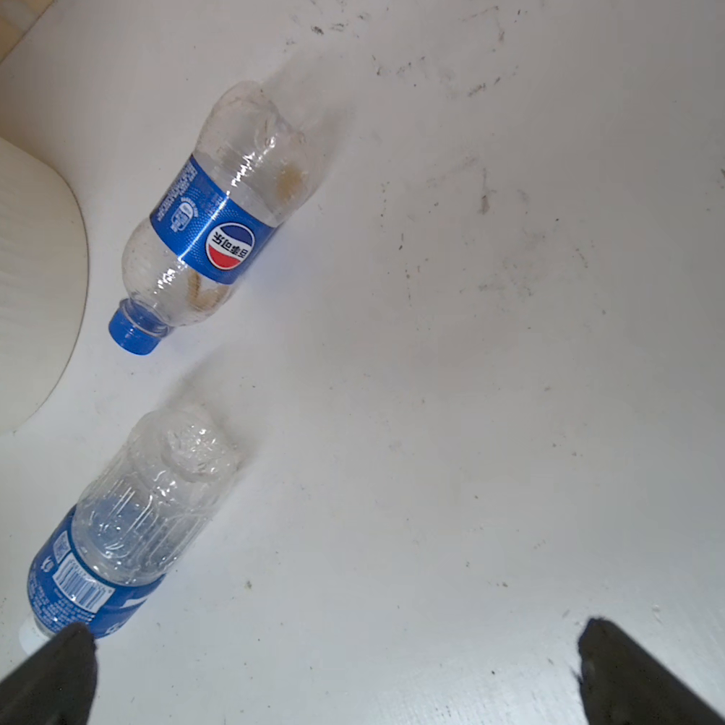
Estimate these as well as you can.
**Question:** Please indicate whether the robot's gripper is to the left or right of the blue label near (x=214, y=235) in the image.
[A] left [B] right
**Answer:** B

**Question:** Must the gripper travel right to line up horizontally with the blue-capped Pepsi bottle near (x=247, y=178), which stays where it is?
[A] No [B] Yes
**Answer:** A

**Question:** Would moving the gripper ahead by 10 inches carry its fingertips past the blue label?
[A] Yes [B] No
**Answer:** A

